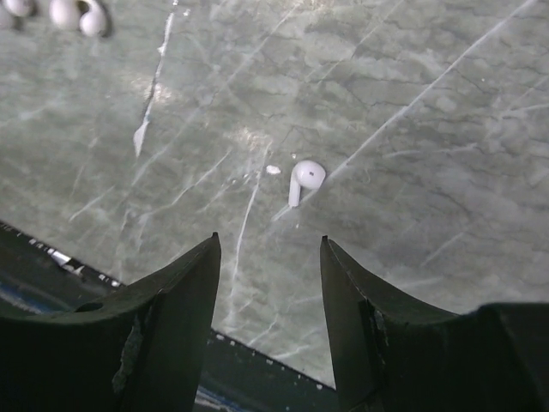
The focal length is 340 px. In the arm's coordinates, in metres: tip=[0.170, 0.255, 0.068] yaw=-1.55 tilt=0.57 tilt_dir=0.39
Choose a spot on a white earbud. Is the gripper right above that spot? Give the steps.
White earbud: pixel (65, 17)
Spot straight below the gripper: (294, 202)
Offset right in the picture ≈ -0.127 m
Offset up in the picture ≈ 0.103 m
Picture right, in the arm's axes = (cos(yaw), sin(yaw)) = (cos(-1.55), sin(-1.55)) = (0.021, -1.000)
Picture up, in the arm's axes = (-sin(yaw), cos(yaw)) = (1.000, 0.021)
Move = offset right × picture right + offset up × picture up = -0.127 × (0.021, -1.000) + 0.103 × (1.000, 0.021) = (0.100, 0.129) m
New position = tip + move = (0.170, 0.255) + (0.100, 0.129) = (0.270, 0.384) m
Distance to move = √(0.100² + 0.129²) = 0.163 m
Lined up (within 0.02 m)? 0.163 ≥ 0.02, so no
